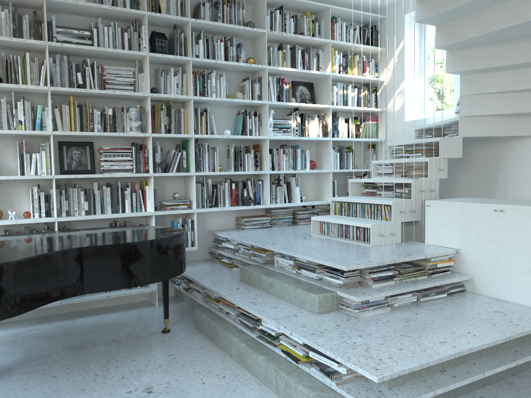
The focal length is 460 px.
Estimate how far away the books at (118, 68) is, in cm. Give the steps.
Opposite edges: (103, 68), (133, 69)
Physical size ≈ 28.1 cm
Apparent size = √((133 - 103)² + (69 - 68)²) = 30 px
Depth = focal length · physical size / apparent size = 460 · 28.1 / 30 = 430.9 cm
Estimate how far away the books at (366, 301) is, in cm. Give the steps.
Opposite edges: (339, 300), (387, 302)
Physical size ≈ 31.4 cm
Apparent size = √((387 - 339)² + (302 - 300)²) = 48 px
Depth = focal length · physical size / apparent size = 460 · 31.4 / 48 = 300.9 cm
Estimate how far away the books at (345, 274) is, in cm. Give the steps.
Opposite edges: (331, 274), (360, 273)
Physical size ≈ 20.2 cm
Apparent size = √((360 - 331)² + (274 - 273)²) = 29 px
Depth = focal length · physical size / apparent size = 460 · 20.2 / 29 = 320.4 cm
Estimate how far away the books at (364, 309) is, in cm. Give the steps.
Opposite edges: (339, 307), (387, 306)
Physical size ≈ 31.5 cm
Apparent size = √((387 - 339)² + (307 - 306)²) = 48 px
Depth = focal length · physical size / apparent size = 460 · 31.5 / 48 = 301.9 cm
